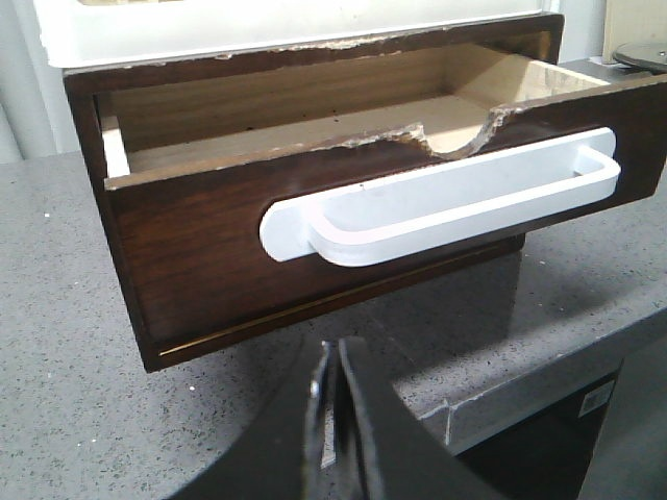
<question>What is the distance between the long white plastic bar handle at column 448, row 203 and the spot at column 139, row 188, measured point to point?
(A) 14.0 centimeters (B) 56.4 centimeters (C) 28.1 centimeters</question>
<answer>(A) 14.0 centimeters</answer>
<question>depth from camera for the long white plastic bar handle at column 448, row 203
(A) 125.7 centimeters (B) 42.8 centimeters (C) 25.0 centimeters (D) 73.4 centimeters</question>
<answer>(C) 25.0 centimeters</answer>
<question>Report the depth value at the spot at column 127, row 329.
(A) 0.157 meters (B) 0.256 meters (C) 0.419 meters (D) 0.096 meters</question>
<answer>(C) 0.419 meters</answer>
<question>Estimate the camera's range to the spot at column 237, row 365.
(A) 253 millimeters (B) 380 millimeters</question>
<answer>(B) 380 millimeters</answer>
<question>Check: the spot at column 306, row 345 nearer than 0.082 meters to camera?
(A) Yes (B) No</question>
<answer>(B) No</answer>
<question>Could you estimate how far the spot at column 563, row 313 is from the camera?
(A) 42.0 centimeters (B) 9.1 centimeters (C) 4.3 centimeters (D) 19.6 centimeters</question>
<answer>(A) 42.0 centimeters</answer>
